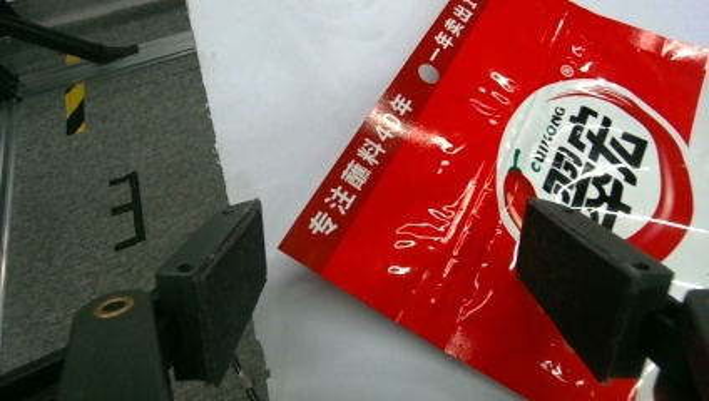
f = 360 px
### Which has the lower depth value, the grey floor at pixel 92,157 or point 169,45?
the grey floor at pixel 92,157

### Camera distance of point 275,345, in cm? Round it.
11 centimetres

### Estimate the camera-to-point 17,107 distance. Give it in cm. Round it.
102 centimetres

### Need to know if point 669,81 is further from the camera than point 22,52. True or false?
false

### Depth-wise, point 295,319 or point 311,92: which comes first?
point 295,319

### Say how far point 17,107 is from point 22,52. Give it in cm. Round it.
20 centimetres

